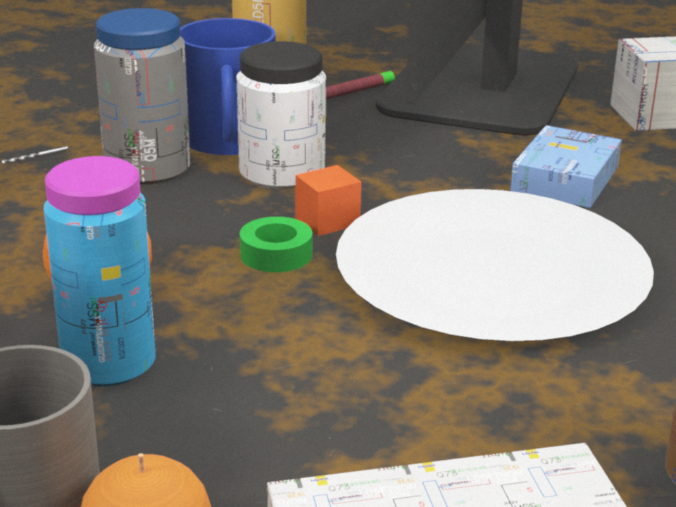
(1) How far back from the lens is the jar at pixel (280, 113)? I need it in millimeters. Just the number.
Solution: 992
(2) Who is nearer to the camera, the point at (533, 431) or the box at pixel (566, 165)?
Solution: point at (533, 431)
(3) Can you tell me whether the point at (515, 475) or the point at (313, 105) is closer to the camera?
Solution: point at (515, 475)
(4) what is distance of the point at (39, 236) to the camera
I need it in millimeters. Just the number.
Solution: 950
